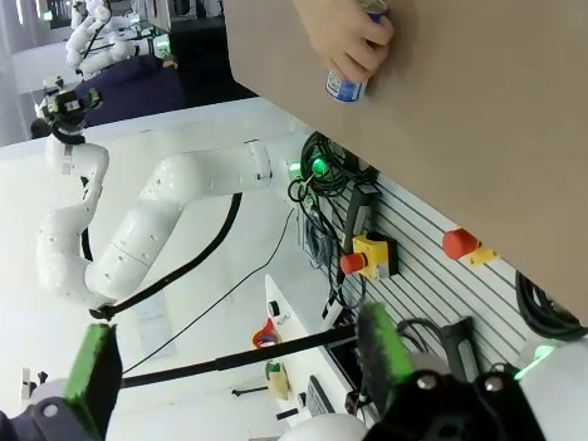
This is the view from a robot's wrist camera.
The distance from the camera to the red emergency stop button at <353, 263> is 828 millimetres.
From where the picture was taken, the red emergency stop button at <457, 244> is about 516 millimetres away.
